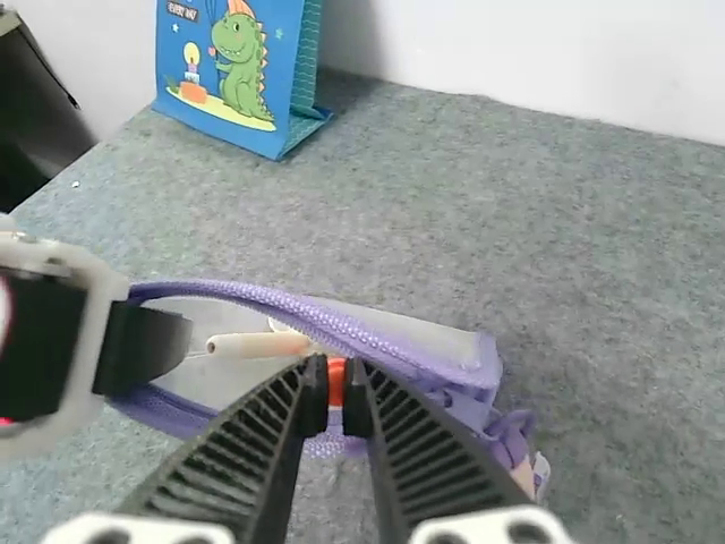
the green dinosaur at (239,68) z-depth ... 47.2 centimeters
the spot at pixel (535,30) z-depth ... 40.6 centimeters
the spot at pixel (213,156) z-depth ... 51.0 centimeters
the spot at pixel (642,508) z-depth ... 25.3 centimeters
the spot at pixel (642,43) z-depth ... 36.7 centimeters
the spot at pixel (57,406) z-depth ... 11.9 centimeters
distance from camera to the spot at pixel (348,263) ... 39.0 centimeters
